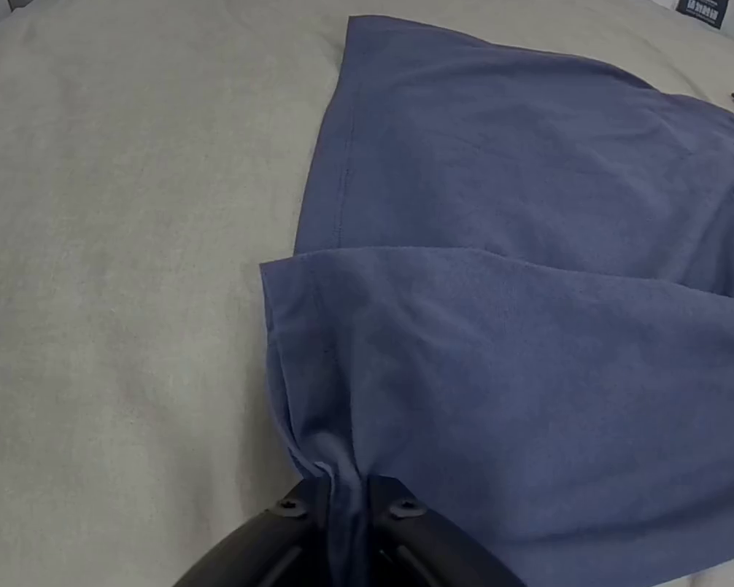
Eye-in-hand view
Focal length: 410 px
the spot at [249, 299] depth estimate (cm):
16.1
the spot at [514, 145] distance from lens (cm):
21.8
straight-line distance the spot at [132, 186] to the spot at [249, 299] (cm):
10.6
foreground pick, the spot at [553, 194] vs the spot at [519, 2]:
spot at [553, 194]
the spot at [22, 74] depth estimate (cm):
29.8
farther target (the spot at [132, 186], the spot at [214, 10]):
spot at [214, 10]
